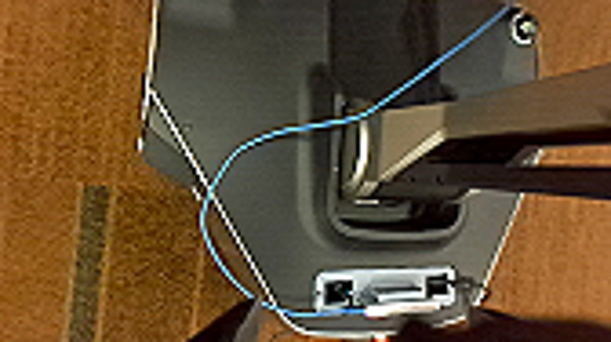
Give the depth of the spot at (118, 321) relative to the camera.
65.5cm
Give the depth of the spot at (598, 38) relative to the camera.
107.9cm
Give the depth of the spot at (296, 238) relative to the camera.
40.5cm
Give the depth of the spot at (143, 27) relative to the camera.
65.5cm
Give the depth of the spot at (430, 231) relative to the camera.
45.0cm
